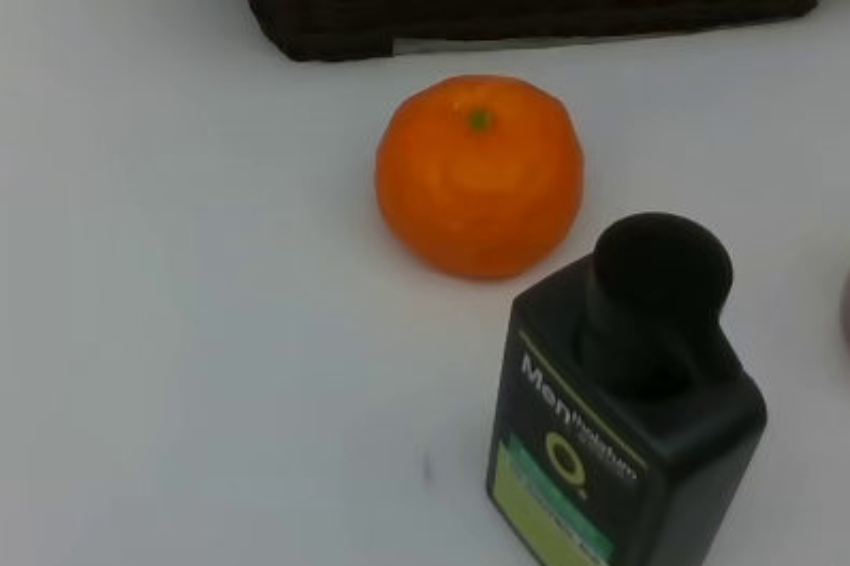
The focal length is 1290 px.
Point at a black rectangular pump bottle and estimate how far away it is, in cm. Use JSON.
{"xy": [631, 413], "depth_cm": 31.5}
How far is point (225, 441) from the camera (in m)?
0.425
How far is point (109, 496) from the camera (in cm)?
41.3
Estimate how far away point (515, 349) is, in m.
0.347
